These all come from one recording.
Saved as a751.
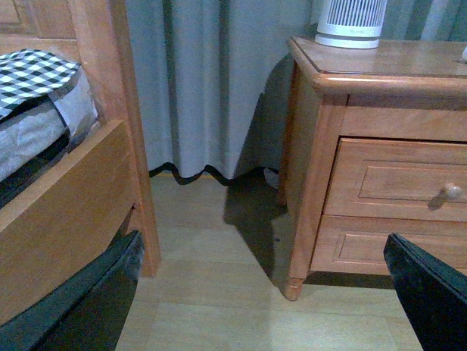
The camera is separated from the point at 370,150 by 44.4 cm.
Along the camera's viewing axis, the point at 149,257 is 65.0 cm out.
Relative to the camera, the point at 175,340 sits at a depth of 57.0 cm.
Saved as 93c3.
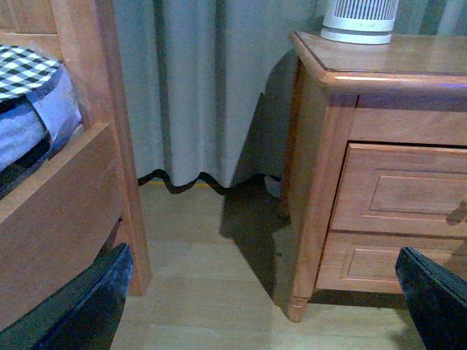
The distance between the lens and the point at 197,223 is 91.5 cm.
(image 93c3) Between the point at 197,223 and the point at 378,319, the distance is 49.6 cm.
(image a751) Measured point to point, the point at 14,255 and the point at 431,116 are 51.7 cm apart.
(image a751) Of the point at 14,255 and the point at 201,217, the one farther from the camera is the point at 201,217.
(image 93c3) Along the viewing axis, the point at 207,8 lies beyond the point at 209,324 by 19.2 cm.
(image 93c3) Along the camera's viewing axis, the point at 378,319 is 63.8 cm out.
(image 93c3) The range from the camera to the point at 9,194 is 30.9 cm.
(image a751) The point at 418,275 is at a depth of 8.3 cm.
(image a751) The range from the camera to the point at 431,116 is 41.5 cm.
